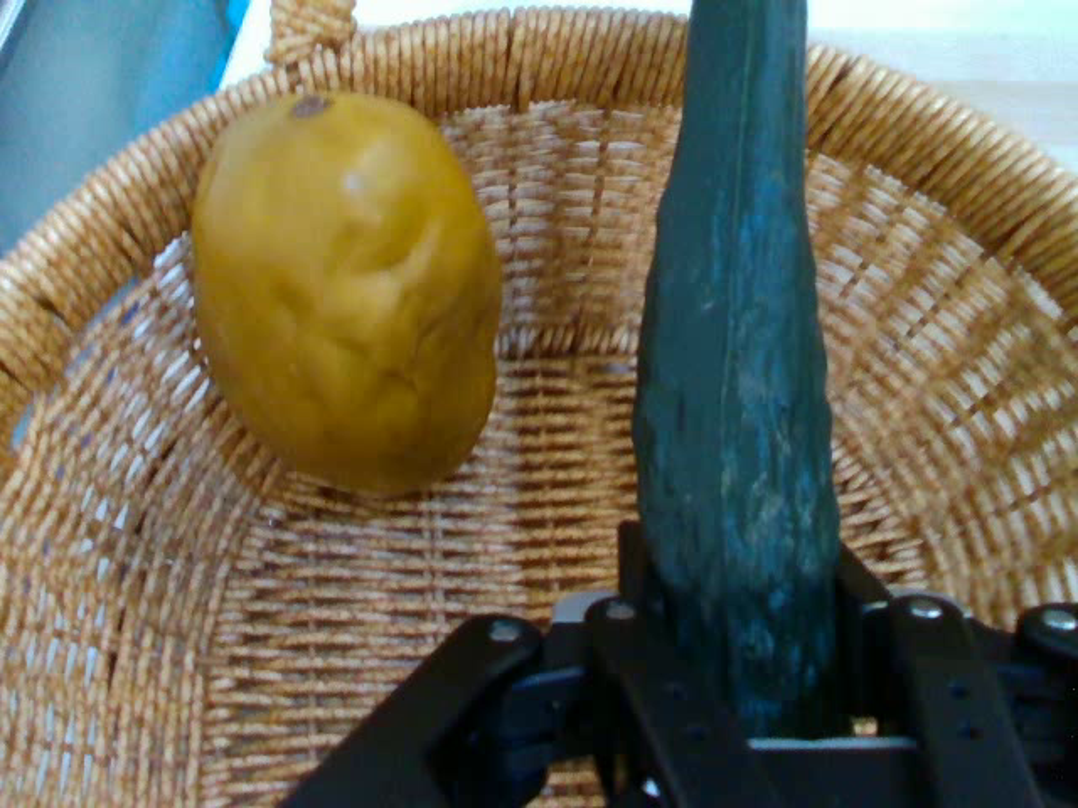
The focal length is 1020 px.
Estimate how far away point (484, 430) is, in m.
0.262
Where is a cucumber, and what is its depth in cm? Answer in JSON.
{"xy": [736, 423], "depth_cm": 14.9}
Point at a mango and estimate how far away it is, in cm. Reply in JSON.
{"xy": [347, 290], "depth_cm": 18.9}
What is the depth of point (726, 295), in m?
0.151
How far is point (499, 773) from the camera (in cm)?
13.1
